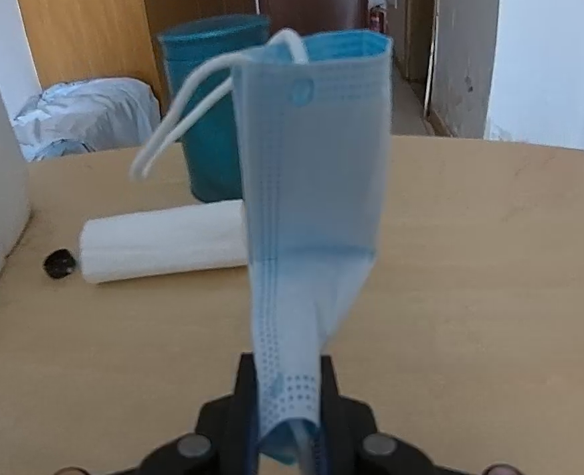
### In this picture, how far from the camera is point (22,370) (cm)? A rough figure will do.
Measured from the camera, point (22,370) is 22 centimetres away.

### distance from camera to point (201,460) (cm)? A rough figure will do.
From the lens, point (201,460) is about 7 centimetres away.

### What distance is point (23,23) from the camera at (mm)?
The camera is separated from point (23,23) by 1289 millimetres.

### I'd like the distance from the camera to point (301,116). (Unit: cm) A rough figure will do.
The z-distance from the camera to point (301,116) is 9 centimetres.

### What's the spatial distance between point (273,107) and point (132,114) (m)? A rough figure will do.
Between point (273,107) and point (132,114), the distance is 1.48 metres.

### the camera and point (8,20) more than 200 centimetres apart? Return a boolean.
false

